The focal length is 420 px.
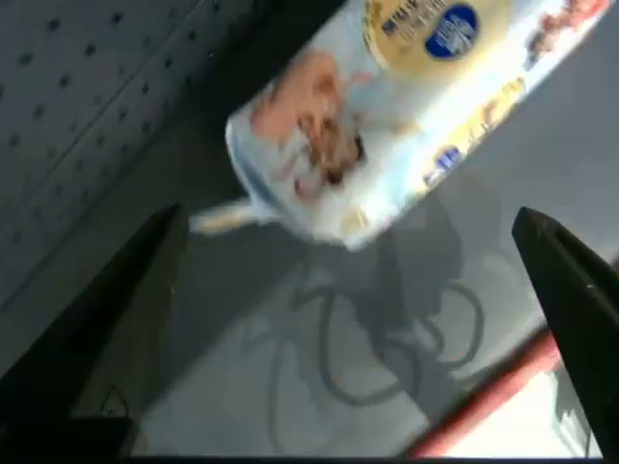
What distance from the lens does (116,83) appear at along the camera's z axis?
30.3 centimetres

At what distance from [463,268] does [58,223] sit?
1.062ft

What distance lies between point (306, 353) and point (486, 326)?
121mm

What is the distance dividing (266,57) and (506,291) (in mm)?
244

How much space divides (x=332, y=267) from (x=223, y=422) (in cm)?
14.0

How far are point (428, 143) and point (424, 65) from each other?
0.033m

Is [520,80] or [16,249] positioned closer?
[520,80]

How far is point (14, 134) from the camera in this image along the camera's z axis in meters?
0.286

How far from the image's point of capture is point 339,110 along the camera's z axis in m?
0.190

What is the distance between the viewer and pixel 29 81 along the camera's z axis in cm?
26.8

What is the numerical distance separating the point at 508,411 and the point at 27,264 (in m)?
0.390

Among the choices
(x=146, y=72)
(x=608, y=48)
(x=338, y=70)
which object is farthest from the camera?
(x=146, y=72)

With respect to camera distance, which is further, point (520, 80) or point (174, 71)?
point (174, 71)

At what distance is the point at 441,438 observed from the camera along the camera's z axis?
10.05 inches

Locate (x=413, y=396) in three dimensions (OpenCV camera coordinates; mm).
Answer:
(66, 105, 264)

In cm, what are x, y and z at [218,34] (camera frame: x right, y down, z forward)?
(-6.9, -15.0, 32.2)

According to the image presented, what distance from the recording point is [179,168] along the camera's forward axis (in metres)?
0.346

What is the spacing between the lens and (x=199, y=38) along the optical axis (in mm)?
315

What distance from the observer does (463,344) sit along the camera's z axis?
0.845 feet

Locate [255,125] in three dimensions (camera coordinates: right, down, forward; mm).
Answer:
(-26, -51, 204)

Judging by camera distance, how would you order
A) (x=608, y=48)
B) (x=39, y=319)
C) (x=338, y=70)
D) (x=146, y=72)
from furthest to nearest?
(x=39, y=319) → (x=146, y=72) → (x=608, y=48) → (x=338, y=70)

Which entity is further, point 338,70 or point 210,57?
point 210,57

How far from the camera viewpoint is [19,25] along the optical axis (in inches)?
9.61
